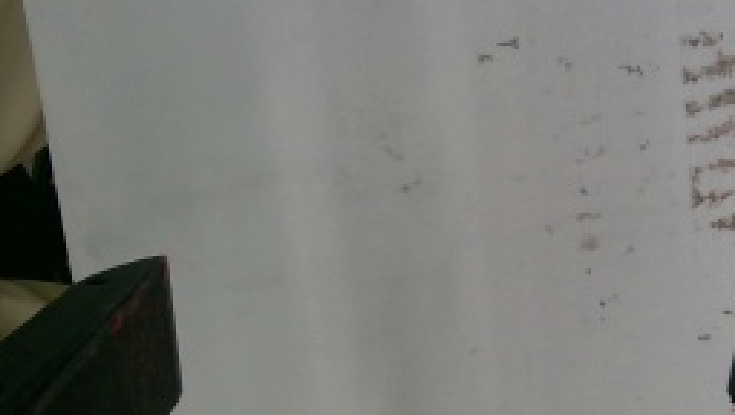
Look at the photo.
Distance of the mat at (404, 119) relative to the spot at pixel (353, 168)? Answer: 1.0 inches.
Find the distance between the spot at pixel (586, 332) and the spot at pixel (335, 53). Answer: 5.5 inches.
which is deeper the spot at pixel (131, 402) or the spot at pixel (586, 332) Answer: The spot at pixel (586, 332).
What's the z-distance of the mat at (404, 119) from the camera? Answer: 9.1 inches.
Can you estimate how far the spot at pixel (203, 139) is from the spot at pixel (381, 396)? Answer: 4.6 inches.
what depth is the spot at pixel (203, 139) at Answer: 9.2 inches.
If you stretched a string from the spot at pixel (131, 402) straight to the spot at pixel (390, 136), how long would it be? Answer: 6.5 inches.
